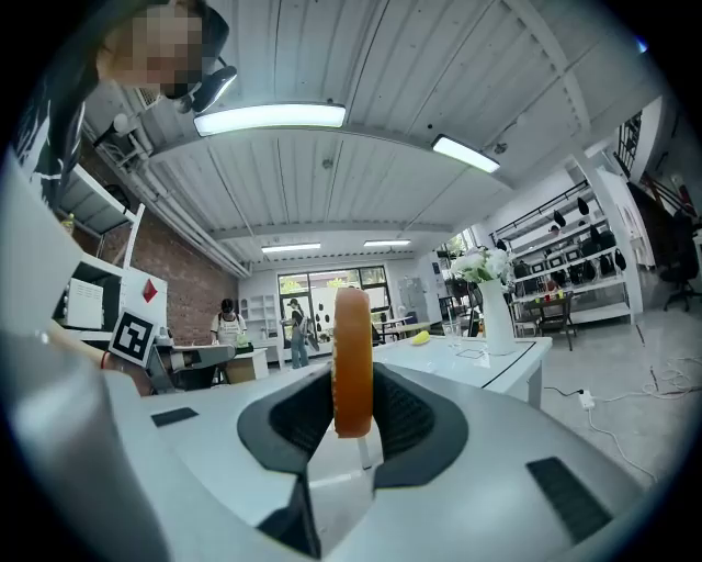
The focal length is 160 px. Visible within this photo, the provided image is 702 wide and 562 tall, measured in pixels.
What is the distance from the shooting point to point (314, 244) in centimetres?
327.4

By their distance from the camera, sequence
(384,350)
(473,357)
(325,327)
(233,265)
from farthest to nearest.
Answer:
(325,327) → (233,265) → (384,350) → (473,357)

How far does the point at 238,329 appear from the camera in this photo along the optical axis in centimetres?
204.5

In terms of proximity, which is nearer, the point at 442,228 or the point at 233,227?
the point at 233,227

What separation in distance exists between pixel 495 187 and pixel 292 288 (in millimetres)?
5518

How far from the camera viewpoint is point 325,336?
4618mm

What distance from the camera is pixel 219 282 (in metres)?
3.17

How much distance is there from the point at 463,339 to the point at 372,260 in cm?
461.1

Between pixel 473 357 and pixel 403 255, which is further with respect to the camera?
pixel 403 255

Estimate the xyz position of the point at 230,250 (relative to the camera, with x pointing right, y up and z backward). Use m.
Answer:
(-2.989, 0.771, -3.430)

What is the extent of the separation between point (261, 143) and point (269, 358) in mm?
4480

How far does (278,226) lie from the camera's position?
2.92 meters

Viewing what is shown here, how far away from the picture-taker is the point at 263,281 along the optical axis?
4.38 meters

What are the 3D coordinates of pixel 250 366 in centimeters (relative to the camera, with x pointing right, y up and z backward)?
(-116.0, -93.7, -156.0)

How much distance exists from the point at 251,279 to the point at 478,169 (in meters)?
5.67

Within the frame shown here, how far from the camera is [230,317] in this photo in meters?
2.02

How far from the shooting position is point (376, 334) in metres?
2.46

